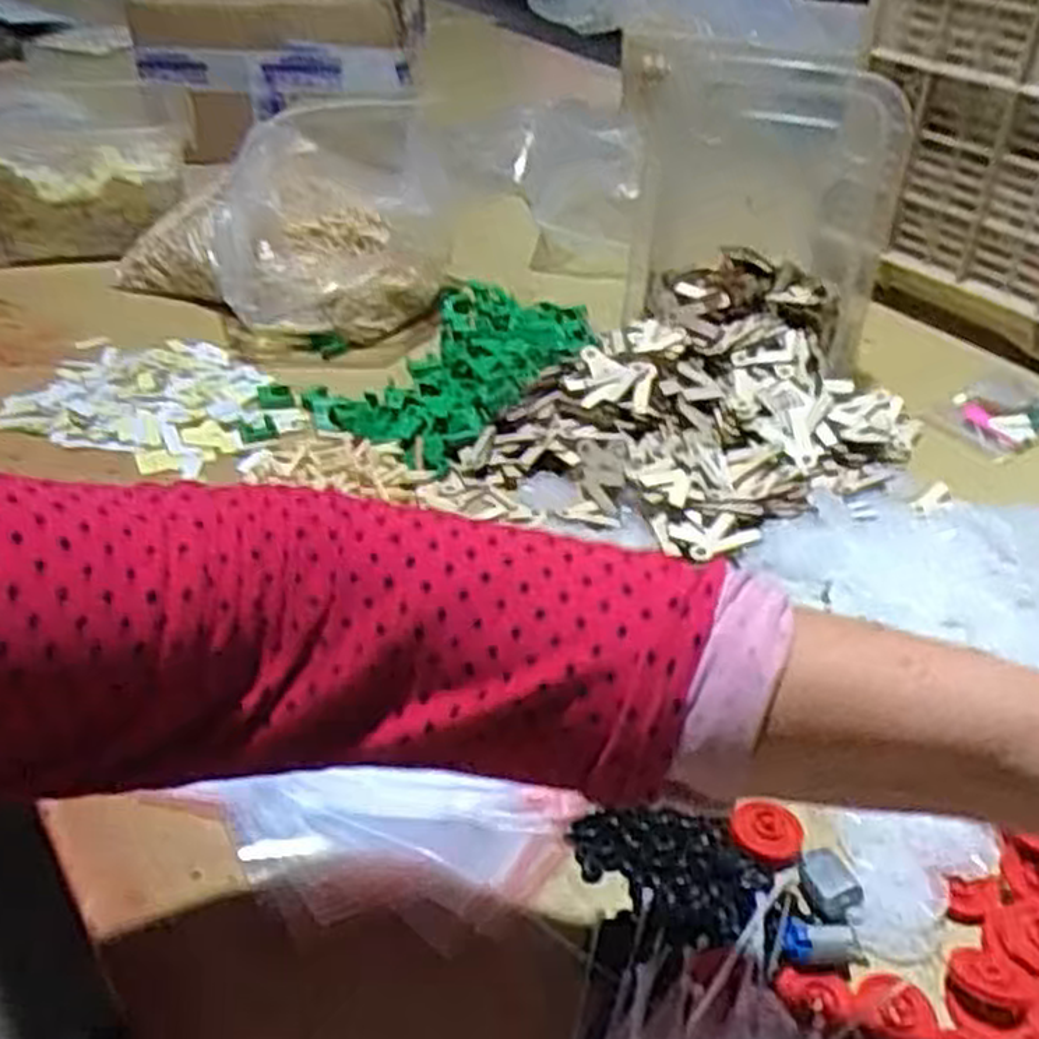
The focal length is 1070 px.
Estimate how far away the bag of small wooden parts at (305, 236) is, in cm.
92.9
